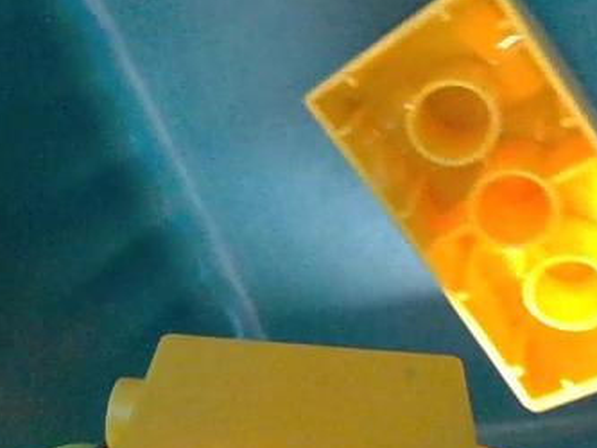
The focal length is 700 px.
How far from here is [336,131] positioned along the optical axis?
10.7cm

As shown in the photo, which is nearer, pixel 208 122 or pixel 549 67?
pixel 549 67

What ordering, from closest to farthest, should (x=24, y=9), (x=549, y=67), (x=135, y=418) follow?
(x=135, y=418) → (x=549, y=67) → (x=24, y=9)

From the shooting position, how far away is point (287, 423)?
0.072m

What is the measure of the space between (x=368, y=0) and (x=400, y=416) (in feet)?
0.245

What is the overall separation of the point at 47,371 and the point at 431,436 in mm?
68

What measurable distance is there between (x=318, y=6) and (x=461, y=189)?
0.041 meters

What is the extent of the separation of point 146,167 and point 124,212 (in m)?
0.011

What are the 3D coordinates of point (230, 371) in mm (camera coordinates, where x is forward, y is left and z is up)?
(79, 8, -17)

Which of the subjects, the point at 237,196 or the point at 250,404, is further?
the point at 237,196

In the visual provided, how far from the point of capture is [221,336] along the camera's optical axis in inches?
5.95

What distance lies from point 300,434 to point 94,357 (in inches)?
2.45

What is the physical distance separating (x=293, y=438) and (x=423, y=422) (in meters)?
0.014

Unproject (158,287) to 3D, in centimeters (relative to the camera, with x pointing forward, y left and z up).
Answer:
(14.0, 2.8, -1.3)

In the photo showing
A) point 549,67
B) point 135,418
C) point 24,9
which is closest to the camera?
point 135,418

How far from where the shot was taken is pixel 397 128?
11.1 centimetres

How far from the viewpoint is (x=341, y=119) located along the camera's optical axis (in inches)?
4.25

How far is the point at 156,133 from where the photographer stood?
141 millimetres

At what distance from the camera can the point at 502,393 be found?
0.143 m

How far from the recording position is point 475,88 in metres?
0.100

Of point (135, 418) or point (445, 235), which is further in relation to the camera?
point (445, 235)

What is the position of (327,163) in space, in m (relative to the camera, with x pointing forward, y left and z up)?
(0.135, -0.005, 0.011)

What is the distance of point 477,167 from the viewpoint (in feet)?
0.353
